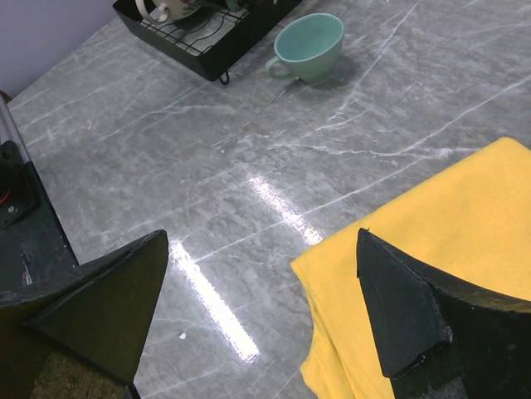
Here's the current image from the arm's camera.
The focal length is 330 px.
the small teal ceramic cup seen at 309,45 range from camera (millimeters): 470
the small teal ceramic cup seen at 309,45 lateral displacement from the fingertips (millimeters; count right as positive): 56
approach-axis distance from the gripper tips to the yellow cloth seen at 463,222 (millimeters): 98
sideways move to the yellow cloth seen at 463,222 (millimeters; use signs: + is right): 185
